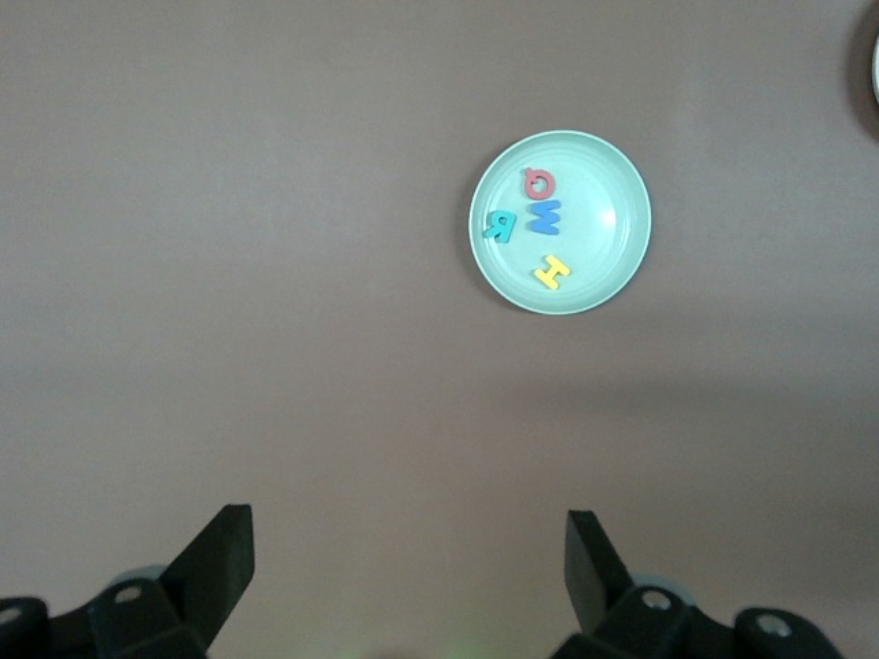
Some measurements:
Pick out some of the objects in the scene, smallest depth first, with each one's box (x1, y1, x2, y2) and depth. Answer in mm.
1. red letter: [525, 167, 556, 200]; 594 mm
2. blue letter: [483, 210, 516, 243]; 600 mm
3. blue letter: [529, 199, 560, 235]; 601 mm
4. turquoise plate: [470, 130, 651, 314]; 604 mm

